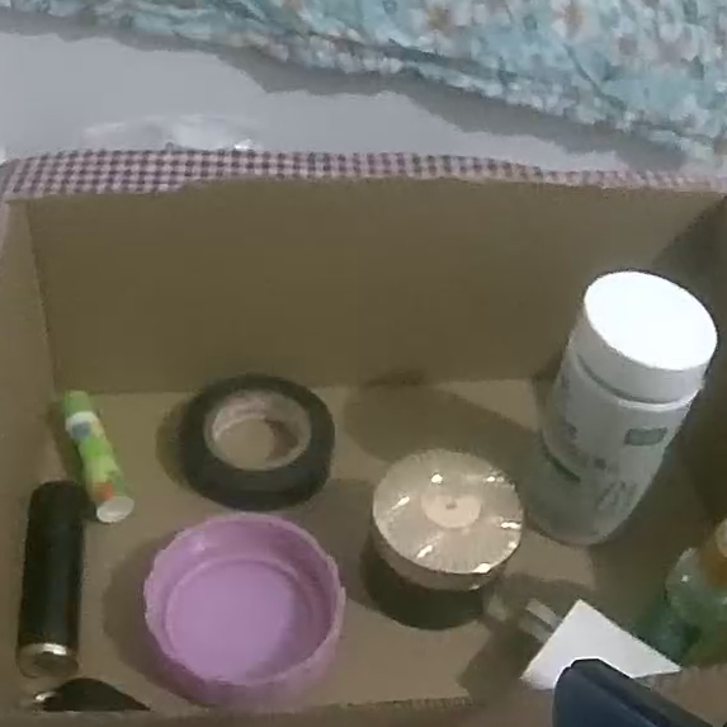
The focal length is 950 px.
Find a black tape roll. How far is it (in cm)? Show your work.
Location: (256, 438)
Endpoints: (178, 442), (333, 442)
Apparent span = 333 - 178 = 155 px
True span ≈ 6.4 cm
Distance = focal length · true span / apparent span = 950 · 6.4 / 155 = 39.2 cm
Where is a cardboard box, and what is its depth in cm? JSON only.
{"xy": [419, 301], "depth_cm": 39.6}
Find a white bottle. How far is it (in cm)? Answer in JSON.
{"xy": [643, 341], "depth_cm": 30.3}
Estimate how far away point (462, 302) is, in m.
0.397
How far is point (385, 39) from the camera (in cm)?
91.9
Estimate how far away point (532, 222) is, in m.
0.368
